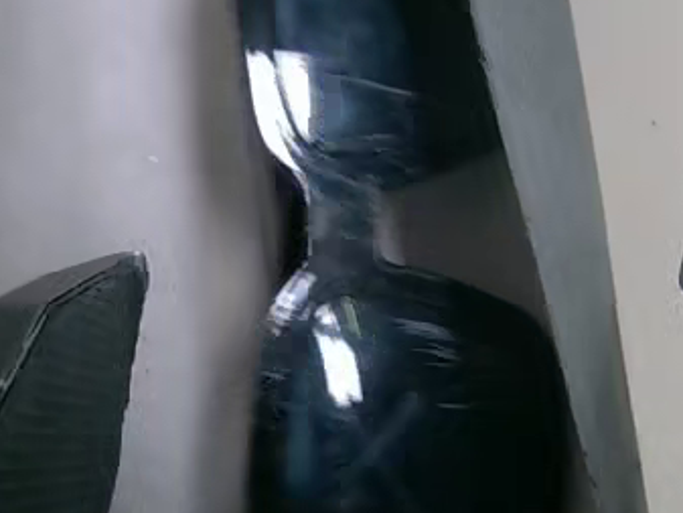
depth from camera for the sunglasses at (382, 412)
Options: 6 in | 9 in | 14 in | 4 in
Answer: 4 in
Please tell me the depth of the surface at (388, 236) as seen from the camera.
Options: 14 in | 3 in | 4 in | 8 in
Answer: 4 in
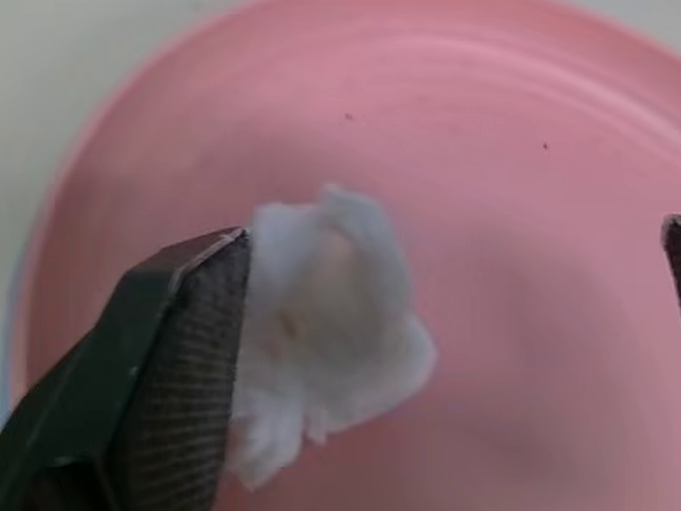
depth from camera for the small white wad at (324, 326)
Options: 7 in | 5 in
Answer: 5 in
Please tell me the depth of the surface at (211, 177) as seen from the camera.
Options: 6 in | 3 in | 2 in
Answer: 6 in
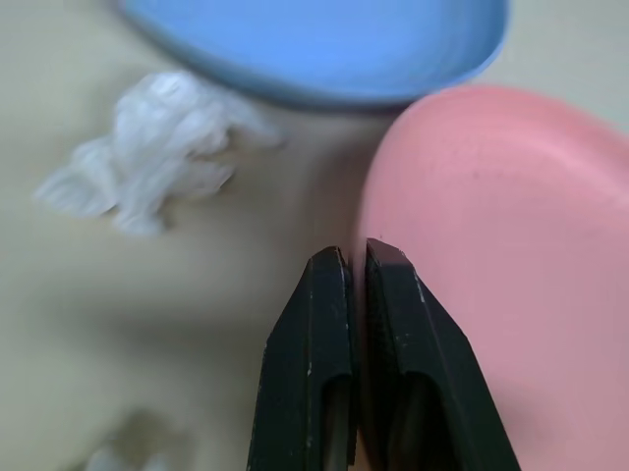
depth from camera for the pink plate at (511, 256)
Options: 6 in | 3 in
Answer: 6 in
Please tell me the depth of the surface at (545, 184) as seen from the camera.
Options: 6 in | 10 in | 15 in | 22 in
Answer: 6 in
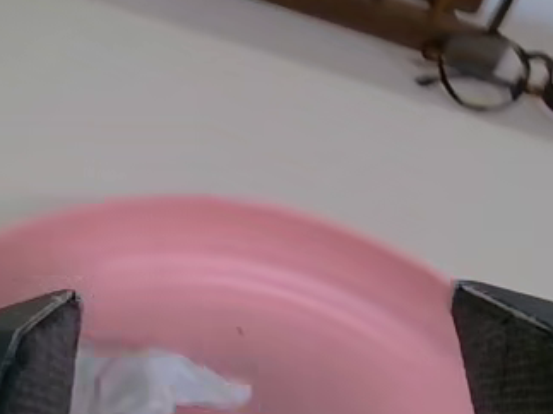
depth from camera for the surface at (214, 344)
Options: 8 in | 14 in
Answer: 8 in
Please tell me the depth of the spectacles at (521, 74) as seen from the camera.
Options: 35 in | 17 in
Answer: 17 in
